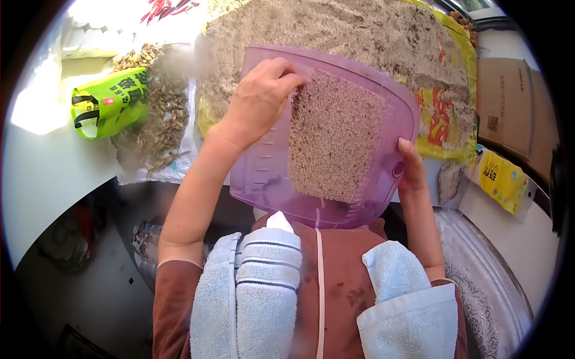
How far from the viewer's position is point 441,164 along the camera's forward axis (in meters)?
0.476

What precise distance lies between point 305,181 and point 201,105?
375 millimetres

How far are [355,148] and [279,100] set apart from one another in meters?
0.143

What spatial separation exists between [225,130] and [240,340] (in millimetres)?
214

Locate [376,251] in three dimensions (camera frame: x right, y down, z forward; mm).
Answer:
(103, 68, 176)

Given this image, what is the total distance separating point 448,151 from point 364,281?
636mm

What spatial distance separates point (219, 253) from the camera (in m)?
0.215

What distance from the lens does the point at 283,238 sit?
0.191 meters

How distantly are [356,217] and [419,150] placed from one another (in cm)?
42.3

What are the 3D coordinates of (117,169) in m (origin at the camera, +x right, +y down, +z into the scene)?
(-0.729, -0.087, 0.563)

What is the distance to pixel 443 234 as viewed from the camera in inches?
19.21

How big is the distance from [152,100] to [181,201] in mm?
472

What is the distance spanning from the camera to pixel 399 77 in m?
0.385

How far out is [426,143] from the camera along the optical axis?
45.6 centimetres

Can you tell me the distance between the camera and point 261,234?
0.196 m

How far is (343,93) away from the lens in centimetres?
23.4

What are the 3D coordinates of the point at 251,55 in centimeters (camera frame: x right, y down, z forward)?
(-4.6, -19.6, 21.6)

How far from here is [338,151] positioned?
0.273 m
